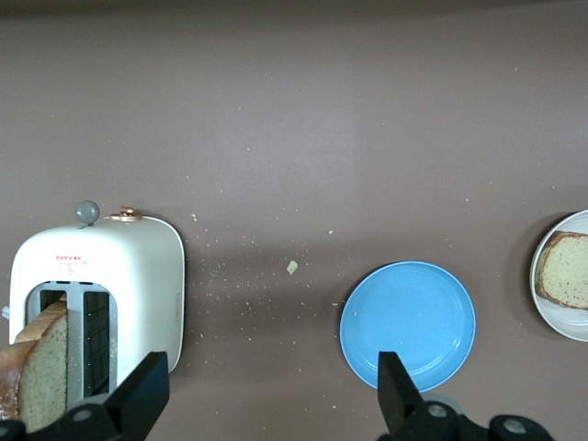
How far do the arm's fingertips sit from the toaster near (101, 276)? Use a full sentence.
Right now, the toaster near (101, 276) is 255mm from the gripper tips.
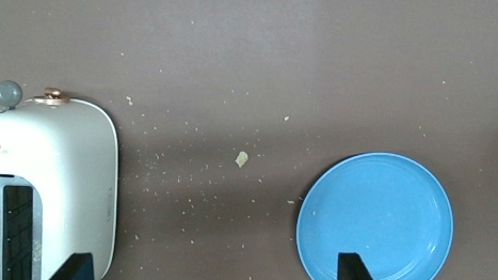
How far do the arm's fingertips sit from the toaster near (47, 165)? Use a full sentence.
Right now, the toaster near (47, 165) is 243mm from the gripper tips.
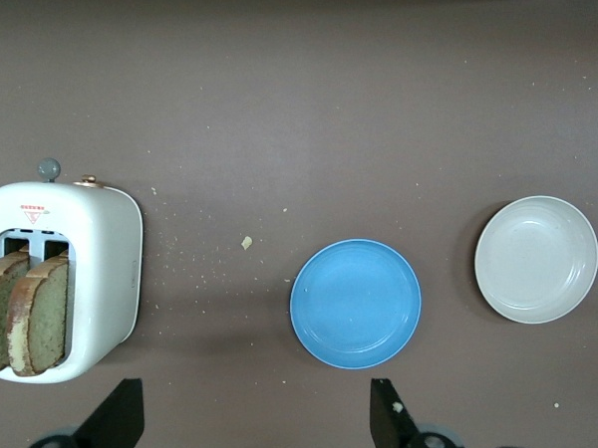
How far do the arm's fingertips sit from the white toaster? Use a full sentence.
Right now, the white toaster is 332mm from the gripper tips.
